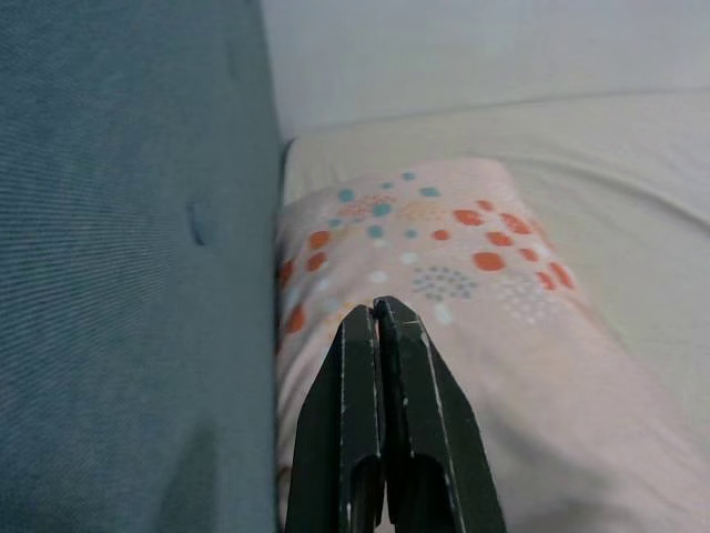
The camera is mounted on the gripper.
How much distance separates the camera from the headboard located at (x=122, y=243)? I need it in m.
0.157 m.
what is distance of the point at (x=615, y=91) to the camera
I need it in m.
0.965 m.
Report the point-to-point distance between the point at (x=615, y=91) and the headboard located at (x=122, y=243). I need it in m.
1.096 m.
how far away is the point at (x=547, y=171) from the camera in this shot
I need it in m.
0.773 m.
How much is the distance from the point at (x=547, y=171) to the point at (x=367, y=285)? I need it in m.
0.495 m.
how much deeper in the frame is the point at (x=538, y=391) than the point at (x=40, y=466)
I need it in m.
0.243 m.
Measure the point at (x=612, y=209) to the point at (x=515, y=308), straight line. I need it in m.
0.399 m.
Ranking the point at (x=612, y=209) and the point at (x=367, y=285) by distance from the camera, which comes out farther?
The point at (x=612, y=209).
